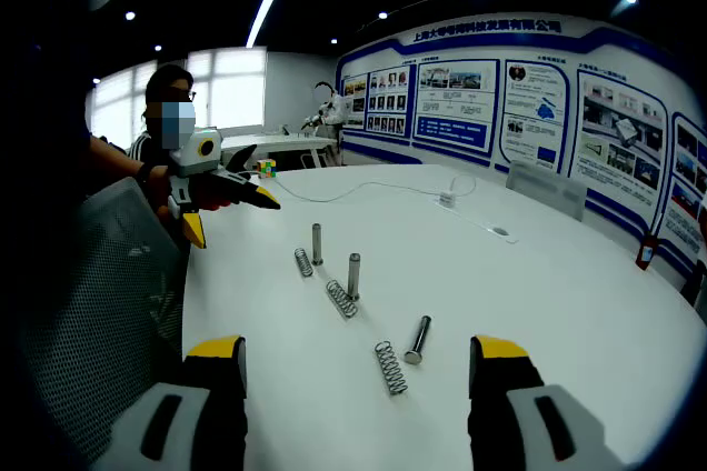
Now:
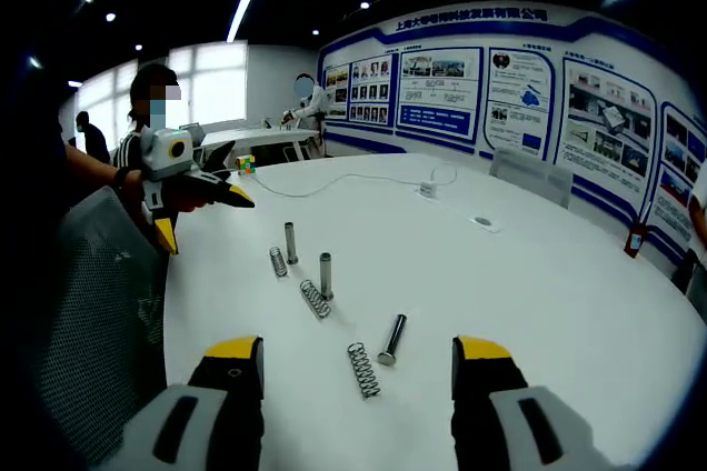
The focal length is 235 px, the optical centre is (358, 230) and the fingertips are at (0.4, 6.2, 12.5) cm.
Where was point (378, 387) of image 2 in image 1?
[405, 384]
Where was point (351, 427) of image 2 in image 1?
[378, 424]
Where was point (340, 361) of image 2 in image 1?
[367, 360]
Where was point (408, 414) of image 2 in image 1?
[433, 413]
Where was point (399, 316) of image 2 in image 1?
[424, 317]
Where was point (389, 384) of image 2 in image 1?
[415, 383]
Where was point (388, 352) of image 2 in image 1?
[415, 351]
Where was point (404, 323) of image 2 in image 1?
[428, 324]
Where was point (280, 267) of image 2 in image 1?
[306, 267]
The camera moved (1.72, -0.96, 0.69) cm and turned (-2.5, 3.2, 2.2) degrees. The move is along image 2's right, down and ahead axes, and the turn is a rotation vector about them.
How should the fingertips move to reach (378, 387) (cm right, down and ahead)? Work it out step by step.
Match in image 1: (405, 384)
Lens distortion: noticeable, but triangulation still works here
With the camera's turn undone = (405, 384) rotated by (2.5, -3.2, -2.2) degrees = (396, 367)
Parallax in y = 367 − 387 = -20 px
Pixels from centre = 367 − 230 = 137 px
Depth = (focal length × move down − pixels from centre × move ahead) ÷ parallax = (235 × (-0.96) − 137 × 0.69) ÷ (-20) = (-225.6 − 94.53) ÷ (-20) = -320.13 ÷ (-20) = 16.0 cm
Right of the camera ≈ 1.6 cm
Down from the camera ≈ 12.7 cm
Offset = (right, down, depth) − fingertips = (1.6, 12.7, 16.0) − (0.4, 6.2, 12.5) = (1.2, 6.5, 3.5) cm
Between the fingers? no
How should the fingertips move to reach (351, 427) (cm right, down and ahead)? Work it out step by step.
Match in image 1: (378, 424)
Lens distortion: too large to triangulate
Depth by eye ≈ 13.2 cm
Right of the camera ≈ -0.5 cm
Down from the camera ≈ 14.9 cm
Offset = (right, down, depth) − fingertips = (-0.5, 14.9, 13.2) − (0.4, 6.2, 12.5) = (-0.9, 8.7, 0.7) cm
Between the fingers? no
